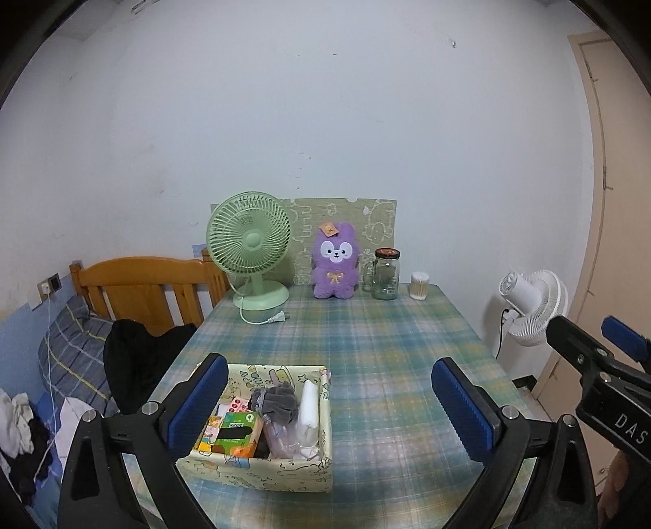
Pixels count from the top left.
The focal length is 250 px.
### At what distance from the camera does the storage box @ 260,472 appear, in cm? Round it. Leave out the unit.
19

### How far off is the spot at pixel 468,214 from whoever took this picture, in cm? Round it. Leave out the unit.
74

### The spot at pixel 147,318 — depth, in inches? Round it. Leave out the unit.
34

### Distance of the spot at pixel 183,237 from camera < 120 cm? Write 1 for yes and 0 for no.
1

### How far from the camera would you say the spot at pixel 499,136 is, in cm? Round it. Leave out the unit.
61

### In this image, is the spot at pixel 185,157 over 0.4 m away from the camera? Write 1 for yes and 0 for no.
1

